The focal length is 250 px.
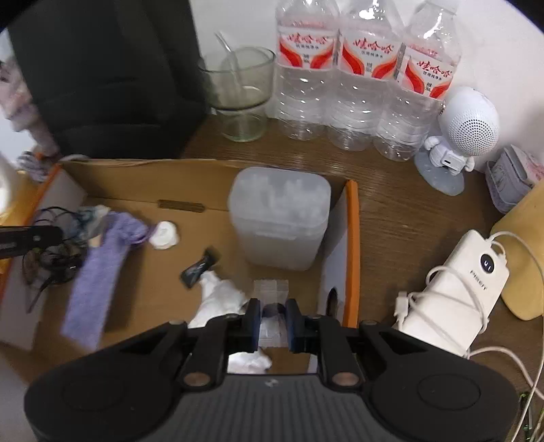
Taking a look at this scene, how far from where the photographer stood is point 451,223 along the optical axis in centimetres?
24.6

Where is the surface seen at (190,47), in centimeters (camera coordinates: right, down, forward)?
(-9.9, -23.8, 22.3)

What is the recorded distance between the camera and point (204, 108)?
312 mm

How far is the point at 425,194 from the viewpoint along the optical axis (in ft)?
0.868

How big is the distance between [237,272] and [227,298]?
4.4 centimetres

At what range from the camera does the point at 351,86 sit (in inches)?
8.49

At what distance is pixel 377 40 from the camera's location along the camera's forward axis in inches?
6.24

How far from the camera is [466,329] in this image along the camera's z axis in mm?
159

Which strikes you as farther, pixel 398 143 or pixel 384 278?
pixel 398 143

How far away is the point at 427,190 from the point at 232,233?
23.9 cm

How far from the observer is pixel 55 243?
0.181m

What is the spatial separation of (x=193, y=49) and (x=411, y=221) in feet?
1.081

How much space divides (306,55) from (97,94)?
234mm

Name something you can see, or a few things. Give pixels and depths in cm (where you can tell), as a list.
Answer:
- power bank (458,289): 17.2 cm
- small clear plastic bag (270,289)
- dark sachet (197,267): 21.8 cm
- purple cloth (101,266): 20.3 cm
- white cap (165,234): 23.1 cm
- translucent plastic tub (278,218): 16.3 cm

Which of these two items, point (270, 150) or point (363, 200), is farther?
point (270, 150)

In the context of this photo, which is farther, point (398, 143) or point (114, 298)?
point (398, 143)

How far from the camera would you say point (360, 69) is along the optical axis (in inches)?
7.50

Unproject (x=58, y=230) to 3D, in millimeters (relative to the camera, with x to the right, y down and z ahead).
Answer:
(-213, -14, 184)
